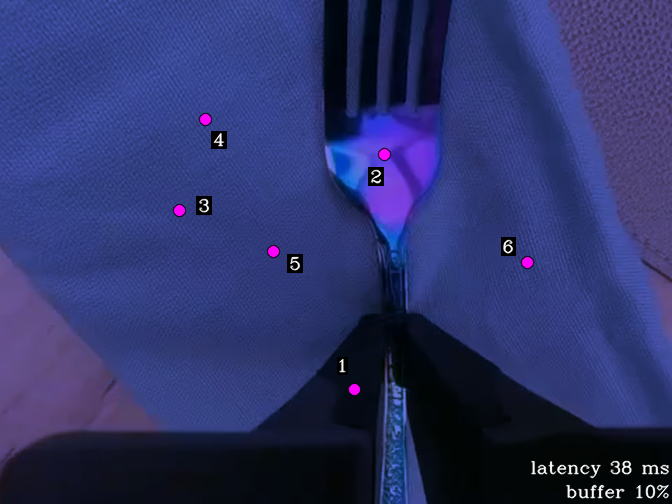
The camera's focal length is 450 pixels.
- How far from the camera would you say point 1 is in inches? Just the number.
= 2.6
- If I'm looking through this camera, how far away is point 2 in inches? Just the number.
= 3.8
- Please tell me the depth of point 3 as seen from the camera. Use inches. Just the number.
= 4.0
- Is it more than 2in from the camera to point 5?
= yes
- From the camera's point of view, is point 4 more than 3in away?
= yes
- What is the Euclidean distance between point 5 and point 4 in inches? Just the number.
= 1.3
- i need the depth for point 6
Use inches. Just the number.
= 4.3
